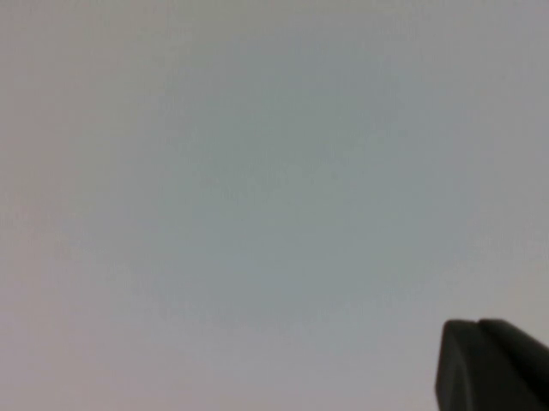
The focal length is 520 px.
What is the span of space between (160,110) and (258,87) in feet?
0.249

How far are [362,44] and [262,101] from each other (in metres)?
0.082

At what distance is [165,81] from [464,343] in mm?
332

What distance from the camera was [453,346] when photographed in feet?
0.353

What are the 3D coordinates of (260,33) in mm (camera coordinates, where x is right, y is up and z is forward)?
(-9, 130, 372)

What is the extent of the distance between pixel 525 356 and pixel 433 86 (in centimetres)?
31.5

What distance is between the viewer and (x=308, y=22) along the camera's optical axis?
36.8cm

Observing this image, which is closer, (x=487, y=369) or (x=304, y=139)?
(x=487, y=369)

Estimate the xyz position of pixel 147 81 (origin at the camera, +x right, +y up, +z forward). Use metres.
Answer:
(-0.093, 0.100, 0.388)

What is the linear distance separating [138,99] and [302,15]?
0.135m

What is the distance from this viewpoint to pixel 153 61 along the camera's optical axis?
38.3 cm

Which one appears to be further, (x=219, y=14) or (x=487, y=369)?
(x=219, y=14)

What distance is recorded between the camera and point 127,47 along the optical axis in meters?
0.382

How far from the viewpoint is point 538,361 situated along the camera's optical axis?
0.095 meters

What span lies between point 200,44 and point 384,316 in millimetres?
259

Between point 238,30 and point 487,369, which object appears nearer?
point 487,369

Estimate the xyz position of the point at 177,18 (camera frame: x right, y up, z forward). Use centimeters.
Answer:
(-6.8, 14.2, 37.3)

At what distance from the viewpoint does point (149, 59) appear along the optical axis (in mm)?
383

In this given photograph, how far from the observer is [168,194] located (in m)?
0.414

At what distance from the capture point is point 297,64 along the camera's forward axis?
0.377 m

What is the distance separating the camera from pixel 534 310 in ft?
1.387
